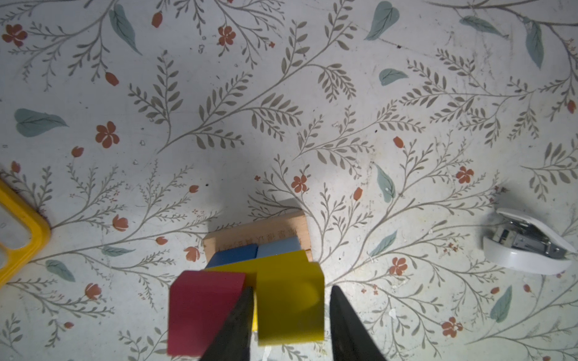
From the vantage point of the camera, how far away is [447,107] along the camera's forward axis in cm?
16.6

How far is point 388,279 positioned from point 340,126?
0.126 m

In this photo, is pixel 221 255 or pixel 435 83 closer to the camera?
pixel 221 255

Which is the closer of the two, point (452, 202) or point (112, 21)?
point (112, 21)

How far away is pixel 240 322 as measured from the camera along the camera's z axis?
73 mm

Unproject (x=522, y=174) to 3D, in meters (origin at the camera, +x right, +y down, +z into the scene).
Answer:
(0.201, -0.005, 0.175)

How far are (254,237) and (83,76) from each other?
159mm

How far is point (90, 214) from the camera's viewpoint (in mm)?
153

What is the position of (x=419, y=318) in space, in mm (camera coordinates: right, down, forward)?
(114, 112, 179)

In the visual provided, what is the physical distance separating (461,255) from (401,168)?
0.299 ft

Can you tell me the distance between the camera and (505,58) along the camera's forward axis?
0.166 meters

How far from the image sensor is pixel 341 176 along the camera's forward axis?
0.164 meters

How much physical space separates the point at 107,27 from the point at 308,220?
192 millimetres

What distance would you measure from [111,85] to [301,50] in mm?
137

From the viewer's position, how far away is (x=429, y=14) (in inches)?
6.25

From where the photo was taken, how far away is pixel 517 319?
0.185m

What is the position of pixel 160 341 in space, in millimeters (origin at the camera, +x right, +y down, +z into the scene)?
(-101, 119, 165)

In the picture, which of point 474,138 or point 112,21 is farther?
point 474,138

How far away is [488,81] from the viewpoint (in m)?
0.166

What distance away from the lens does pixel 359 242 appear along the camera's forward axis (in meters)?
0.170

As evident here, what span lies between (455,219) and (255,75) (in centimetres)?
19.7
